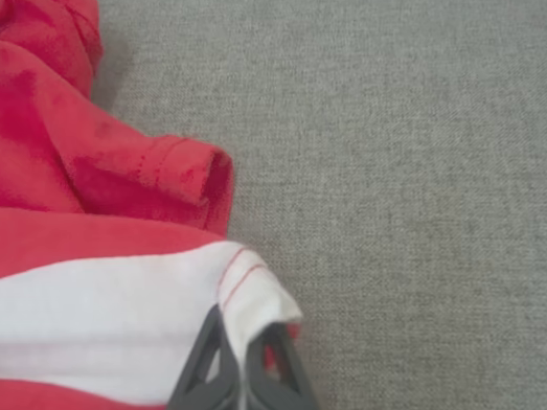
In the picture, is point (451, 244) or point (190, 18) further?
point (190, 18)

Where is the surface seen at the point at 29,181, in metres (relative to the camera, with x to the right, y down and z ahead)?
(-0.063, -0.006, 0.131)

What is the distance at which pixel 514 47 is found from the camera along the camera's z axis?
158 millimetres

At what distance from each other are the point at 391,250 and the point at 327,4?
0.088 metres

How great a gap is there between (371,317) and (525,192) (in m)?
0.052

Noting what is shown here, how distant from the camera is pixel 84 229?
0.108m

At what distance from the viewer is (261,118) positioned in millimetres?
149

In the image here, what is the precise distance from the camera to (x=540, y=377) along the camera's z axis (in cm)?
11.2

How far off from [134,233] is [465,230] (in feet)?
0.261

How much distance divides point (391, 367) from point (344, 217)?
0.039 metres

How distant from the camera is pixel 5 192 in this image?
0.428 ft

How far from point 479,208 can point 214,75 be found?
8.4 cm

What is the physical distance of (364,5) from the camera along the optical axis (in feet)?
0.560

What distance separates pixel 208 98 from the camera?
0.154 meters

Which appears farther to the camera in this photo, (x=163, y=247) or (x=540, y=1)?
(x=540, y=1)

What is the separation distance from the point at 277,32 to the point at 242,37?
1.1 cm

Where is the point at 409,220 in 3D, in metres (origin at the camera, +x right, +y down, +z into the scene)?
(0.034, 0.004, 0.131)

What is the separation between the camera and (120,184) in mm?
129

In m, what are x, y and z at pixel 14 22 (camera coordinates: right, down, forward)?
(-0.077, -0.053, 0.154)

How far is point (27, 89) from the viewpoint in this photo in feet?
0.446
